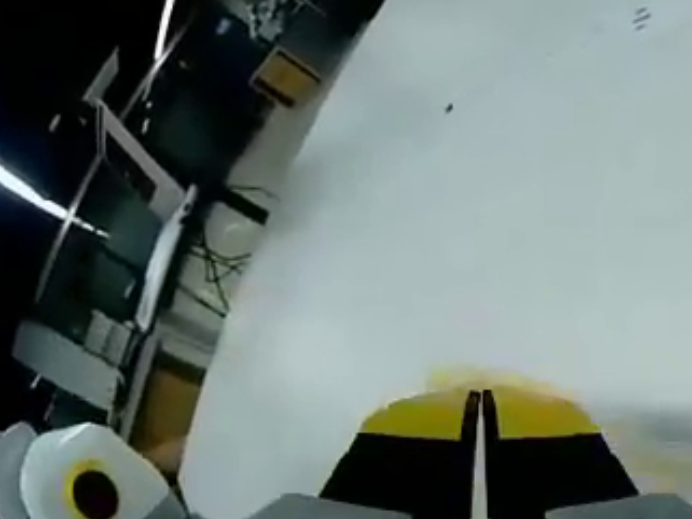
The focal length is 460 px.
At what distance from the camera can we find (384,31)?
838 millimetres

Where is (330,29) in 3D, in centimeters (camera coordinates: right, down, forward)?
(-29.4, -268.9, 494.4)

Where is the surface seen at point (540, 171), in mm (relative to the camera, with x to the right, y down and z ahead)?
(129, -58, 281)

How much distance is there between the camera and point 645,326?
174 mm

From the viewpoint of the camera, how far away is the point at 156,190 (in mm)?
898

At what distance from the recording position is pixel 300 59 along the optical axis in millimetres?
5037

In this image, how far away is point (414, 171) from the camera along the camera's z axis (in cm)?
43.5

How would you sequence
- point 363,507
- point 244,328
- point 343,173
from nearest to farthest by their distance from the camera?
point 363,507 < point 343,173 < point 244,328

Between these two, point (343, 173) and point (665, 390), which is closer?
point (665, 390)

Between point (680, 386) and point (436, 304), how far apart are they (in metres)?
0.19

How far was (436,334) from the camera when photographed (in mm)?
306

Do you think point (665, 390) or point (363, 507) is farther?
point (665, 390)

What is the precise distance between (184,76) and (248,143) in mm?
1241

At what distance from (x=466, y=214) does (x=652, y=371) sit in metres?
0.20

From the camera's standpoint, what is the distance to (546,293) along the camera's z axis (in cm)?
23.5

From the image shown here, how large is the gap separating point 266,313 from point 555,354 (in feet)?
1.56

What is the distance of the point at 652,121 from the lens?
0.687 feet

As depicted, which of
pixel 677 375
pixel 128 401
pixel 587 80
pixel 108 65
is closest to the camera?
pixel 677 375

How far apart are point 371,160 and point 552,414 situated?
0.48m

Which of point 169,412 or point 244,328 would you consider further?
point 169,412

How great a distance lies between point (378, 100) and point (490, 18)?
223mm

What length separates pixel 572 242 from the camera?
9.19 inches

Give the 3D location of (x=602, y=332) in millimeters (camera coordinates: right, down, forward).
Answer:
(121, 40, 194)
